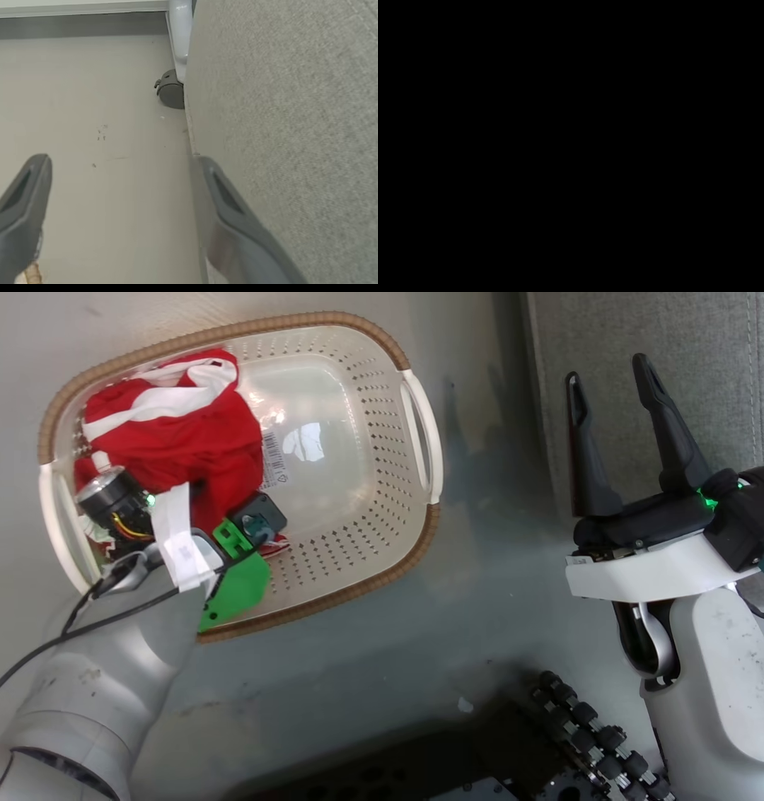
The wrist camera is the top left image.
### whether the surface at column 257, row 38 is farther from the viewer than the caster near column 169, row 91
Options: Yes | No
No

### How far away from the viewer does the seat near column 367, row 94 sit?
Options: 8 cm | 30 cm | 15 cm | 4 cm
15 cm

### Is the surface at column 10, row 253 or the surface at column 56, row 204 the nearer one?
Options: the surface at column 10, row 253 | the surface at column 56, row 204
the surface at column 10, row 253

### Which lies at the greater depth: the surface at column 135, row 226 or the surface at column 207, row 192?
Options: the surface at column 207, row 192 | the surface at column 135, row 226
the surface at column 135, row 226

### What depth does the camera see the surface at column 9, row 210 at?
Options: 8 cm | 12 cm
8 cm

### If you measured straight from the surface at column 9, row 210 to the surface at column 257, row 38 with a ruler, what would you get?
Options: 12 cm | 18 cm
18 cm

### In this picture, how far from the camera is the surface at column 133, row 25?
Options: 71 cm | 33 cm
71 cm

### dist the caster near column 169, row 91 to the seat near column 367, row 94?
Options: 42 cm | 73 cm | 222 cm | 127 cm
42 cm

